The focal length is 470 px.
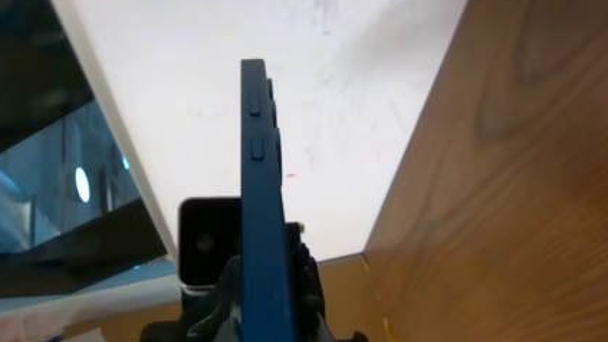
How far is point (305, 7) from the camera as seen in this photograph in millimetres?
411

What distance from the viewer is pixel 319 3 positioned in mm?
410

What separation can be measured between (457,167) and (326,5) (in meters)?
0.238

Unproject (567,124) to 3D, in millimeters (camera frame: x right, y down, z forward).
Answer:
(197, -35, 370)

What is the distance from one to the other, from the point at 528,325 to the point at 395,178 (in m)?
0.288

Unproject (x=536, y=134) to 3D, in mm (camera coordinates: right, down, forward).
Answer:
(190, -30, 402)

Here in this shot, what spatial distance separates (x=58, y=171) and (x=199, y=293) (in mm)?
505

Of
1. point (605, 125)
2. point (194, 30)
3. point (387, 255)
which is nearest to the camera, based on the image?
point (605, 125)

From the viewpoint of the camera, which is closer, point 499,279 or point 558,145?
point 558,145

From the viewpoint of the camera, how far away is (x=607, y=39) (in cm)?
32.3

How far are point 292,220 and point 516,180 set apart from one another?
385 millimetres

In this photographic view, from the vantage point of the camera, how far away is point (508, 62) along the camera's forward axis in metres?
0.419

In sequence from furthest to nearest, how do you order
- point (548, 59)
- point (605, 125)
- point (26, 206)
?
point (26, 206) > point (548, 59) > point (605, 125)

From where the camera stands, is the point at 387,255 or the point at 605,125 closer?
the point at 605,125

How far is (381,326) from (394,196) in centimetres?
30.2

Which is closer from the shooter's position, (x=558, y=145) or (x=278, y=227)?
(x=278, y=227)

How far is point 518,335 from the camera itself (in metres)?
0.486

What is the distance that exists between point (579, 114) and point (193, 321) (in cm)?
33.2

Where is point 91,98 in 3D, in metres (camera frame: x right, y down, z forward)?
(-0.241, -0.082, 0.510)

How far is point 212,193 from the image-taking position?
0.633m

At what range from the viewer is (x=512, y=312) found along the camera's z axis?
486 mm

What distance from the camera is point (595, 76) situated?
0.337 m

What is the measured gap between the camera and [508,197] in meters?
0.457
